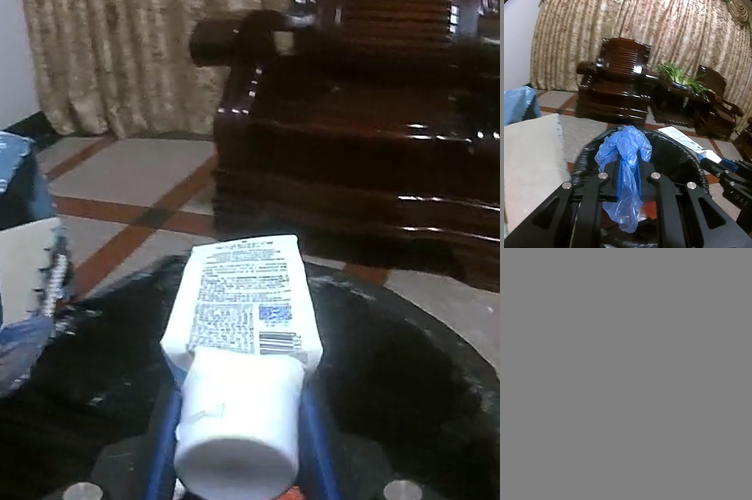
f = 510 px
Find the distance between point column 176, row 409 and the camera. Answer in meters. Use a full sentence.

The distance from the camera to point column 176, row 409 is 0.11 m.

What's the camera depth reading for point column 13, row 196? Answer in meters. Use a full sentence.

The photo places point column 13, row 196 at a depth of 1.03 m.

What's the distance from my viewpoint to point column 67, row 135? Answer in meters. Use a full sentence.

In this image, the depth of point column 67, row 135 is roughly 2.58 m.

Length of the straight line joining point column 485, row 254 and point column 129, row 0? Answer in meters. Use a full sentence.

Point column 485, row 254 and point column 129, row 0 are 1.85 m apart.

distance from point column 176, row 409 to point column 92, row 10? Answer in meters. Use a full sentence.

As the crow flies, point column 176, row 409 to point column 92, row 10 is 2.46 m.

